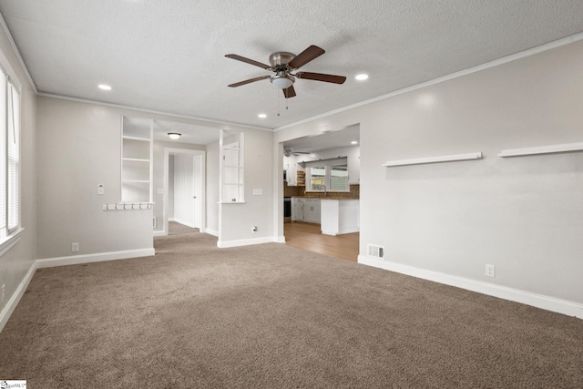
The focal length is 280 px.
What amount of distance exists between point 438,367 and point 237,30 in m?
2.96

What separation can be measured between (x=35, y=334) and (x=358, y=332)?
2.48 m

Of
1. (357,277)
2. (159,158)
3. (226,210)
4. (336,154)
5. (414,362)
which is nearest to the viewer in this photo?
(414,362)

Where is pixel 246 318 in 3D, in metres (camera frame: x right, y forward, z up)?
(-0.39, 2.47, -1.08)

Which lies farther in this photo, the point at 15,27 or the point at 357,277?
the point at 357,277

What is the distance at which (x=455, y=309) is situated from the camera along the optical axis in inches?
106

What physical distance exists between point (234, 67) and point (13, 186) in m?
2.55

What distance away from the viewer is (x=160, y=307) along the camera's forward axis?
270 centimetres

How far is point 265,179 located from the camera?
6332 mm

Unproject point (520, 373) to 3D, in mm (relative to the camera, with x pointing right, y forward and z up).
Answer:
(1393, 1727, -1091)

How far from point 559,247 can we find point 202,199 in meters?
7.13

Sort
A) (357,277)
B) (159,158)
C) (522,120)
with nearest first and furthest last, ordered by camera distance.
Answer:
(522,120)
(357,277)
(159,158)

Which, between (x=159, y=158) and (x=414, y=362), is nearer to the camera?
(x=414, y=362)

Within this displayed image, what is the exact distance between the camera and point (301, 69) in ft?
10.9

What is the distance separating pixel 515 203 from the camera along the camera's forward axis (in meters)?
2.89

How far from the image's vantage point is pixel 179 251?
17.2 feet

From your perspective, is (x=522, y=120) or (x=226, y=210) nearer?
(x=522, y=120)

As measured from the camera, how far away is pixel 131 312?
260 cm

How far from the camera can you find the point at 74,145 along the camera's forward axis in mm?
4324

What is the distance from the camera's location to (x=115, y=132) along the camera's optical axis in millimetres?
4633

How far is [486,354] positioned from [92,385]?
8.09ft

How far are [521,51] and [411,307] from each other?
9.01 feet

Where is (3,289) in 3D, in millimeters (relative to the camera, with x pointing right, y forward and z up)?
(-2361, 2326, -776)
